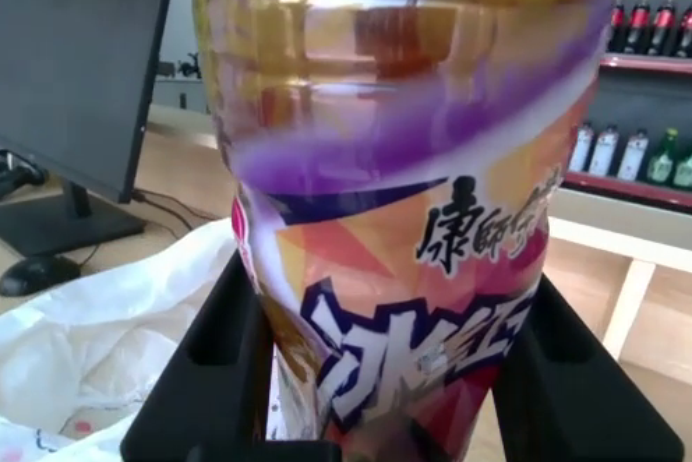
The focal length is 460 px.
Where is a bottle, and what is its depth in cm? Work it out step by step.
Position in the image: (636, 147)
Edges: (626, 178), (642, 128)
Span in pixels = √((642 − 626)² + (178 − 128)²) = 52 px
Physical span ≈ 19.0 cm
Depth = focal length × physical span / span in pixels = 460 × 19.0 / 52 = 168.1 cm
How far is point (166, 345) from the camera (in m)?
0.45
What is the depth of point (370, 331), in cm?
7.6
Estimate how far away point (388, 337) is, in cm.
7.6
